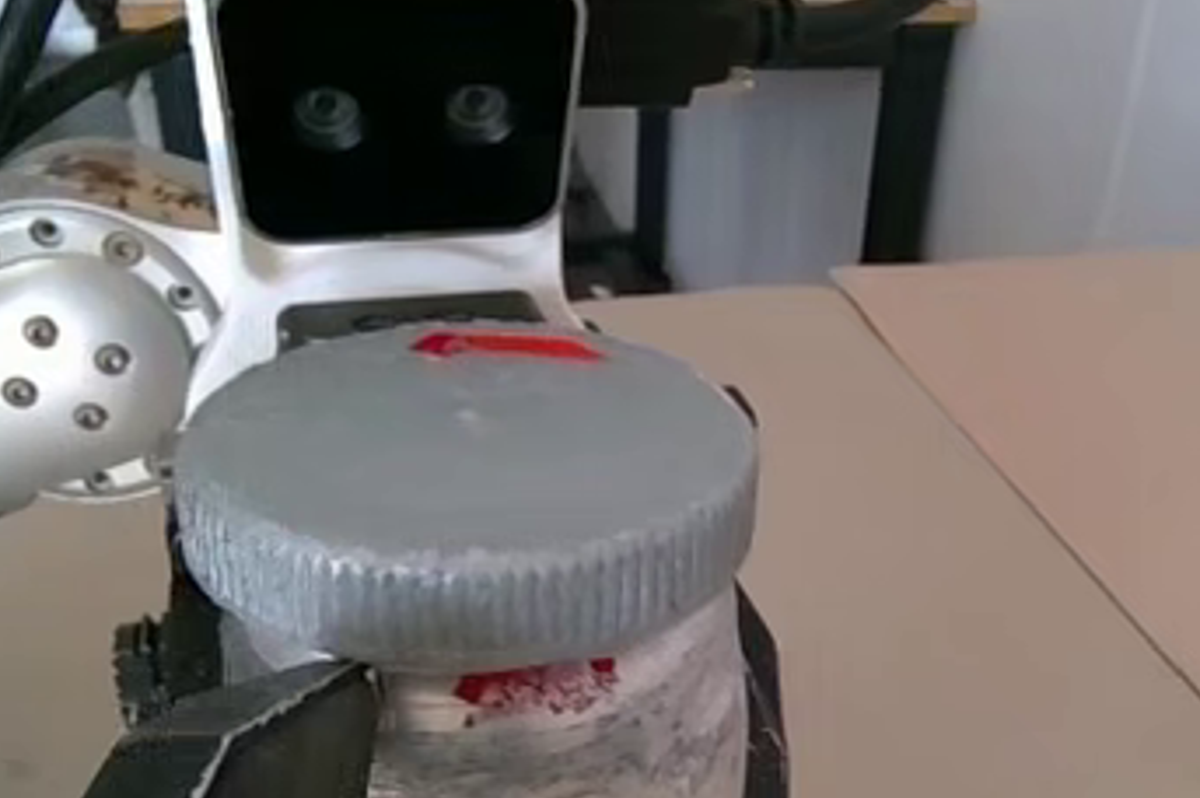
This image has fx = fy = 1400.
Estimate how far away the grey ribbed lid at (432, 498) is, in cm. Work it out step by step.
Real size ≈ 4.6 cm
Edges: (176, 498), (753, 498)
Apparent size = 753 - 176 = 577 px
Depth = focal length · real size / apparent size = 1400 · 4.6 / 577 = 11.2 cm
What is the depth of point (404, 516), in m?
0.11
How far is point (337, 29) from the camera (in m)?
0.15
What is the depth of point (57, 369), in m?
0.23
